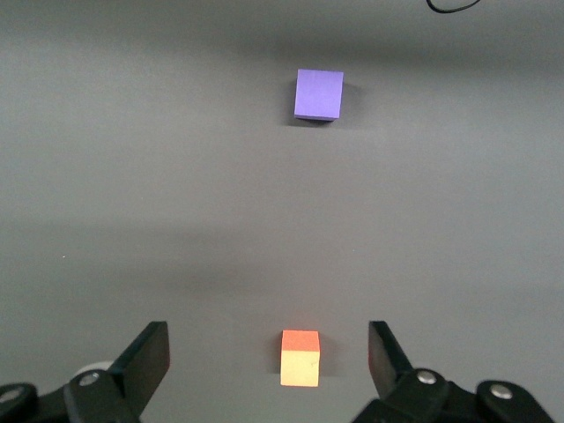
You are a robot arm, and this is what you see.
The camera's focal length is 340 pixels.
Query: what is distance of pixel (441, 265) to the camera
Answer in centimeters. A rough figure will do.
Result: Somewhere near 56 centimeters.
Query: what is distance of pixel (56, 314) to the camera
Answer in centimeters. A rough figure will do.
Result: Somewhere near 60 centimeters.
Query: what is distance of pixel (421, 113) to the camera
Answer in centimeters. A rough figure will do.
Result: Somewhere near 52 centimeters.
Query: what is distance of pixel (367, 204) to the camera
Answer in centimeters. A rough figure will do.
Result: Somewhere near 55 centimeters.
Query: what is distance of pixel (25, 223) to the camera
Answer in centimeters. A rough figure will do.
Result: Somewhere near 57 centimeters.
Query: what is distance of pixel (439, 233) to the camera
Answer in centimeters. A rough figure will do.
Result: Somewhere near 55 centimeters.
